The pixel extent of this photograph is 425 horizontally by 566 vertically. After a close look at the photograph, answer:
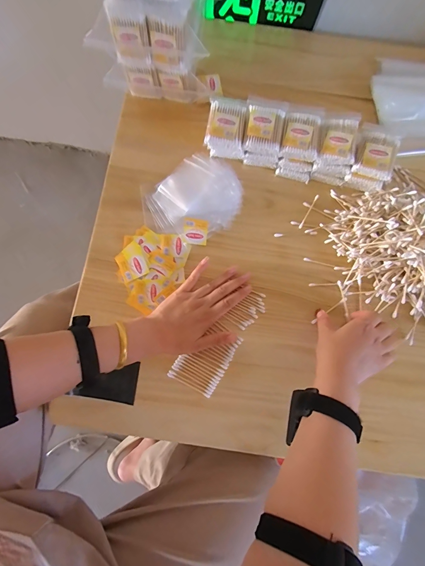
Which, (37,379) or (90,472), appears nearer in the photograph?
(37,379)

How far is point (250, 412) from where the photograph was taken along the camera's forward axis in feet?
1.494

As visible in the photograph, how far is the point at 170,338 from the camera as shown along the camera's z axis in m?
0.433

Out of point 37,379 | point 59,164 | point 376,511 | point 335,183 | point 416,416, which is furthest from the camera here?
point 59,164

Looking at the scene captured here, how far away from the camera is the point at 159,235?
0.507 m

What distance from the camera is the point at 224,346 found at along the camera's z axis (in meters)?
0.471

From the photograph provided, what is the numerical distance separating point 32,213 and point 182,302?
0.941 m

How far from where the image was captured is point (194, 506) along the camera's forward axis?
42.9 centimetres

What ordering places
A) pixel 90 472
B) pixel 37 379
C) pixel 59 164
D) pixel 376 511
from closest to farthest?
pixel 37 379 < pixel 376 511 < pixel 90 472 < pixel 59 164

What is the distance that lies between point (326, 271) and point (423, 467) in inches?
12.38

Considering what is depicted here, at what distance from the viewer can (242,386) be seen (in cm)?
46.5

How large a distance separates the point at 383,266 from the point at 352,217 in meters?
0.092

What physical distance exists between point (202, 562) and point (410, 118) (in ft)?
2.473

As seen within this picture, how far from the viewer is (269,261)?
50.8 cm

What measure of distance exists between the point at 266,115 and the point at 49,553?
25.32 inches

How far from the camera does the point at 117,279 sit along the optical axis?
1.635 feet

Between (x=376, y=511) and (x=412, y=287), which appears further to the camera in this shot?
(x=376, y=511)

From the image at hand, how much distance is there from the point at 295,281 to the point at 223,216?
16.3 centimetres

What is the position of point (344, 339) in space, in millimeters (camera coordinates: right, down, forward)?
(171, 74, 395)

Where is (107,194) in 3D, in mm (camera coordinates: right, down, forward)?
(-181, -152, 522)

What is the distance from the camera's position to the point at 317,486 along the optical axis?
27.1cm

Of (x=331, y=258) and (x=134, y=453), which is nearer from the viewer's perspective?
(x=331, y=258)

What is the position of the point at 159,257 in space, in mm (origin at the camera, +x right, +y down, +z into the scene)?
(-87, -42, 496)
